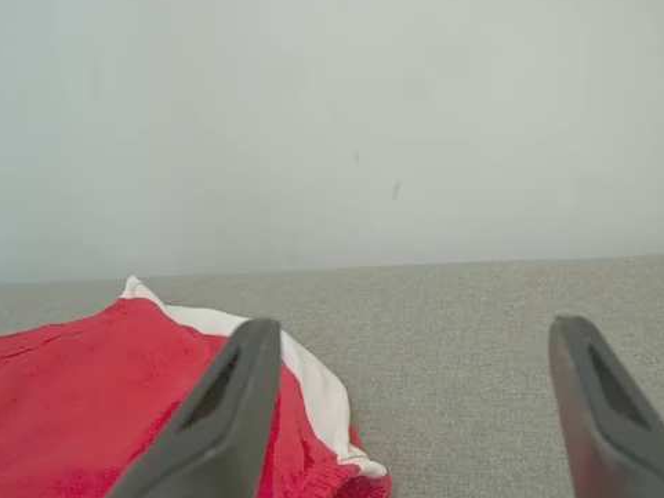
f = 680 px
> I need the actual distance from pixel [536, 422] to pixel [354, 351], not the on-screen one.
0.118 metres.
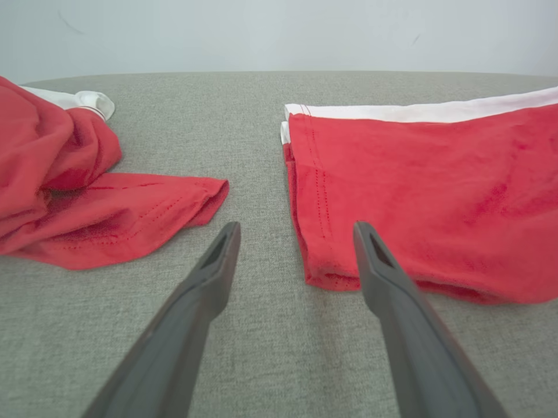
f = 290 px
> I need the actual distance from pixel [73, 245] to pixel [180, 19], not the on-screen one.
0.414 metres.
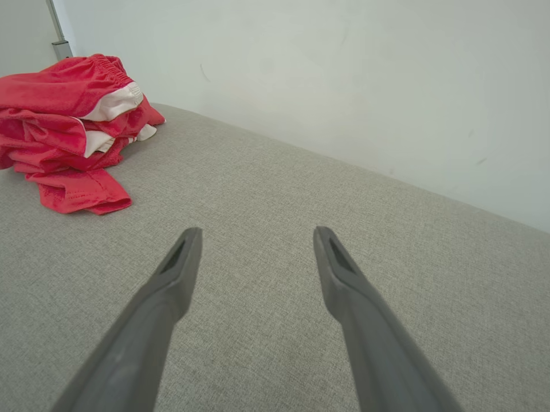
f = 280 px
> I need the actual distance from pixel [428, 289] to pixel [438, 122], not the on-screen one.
0.315 metres.
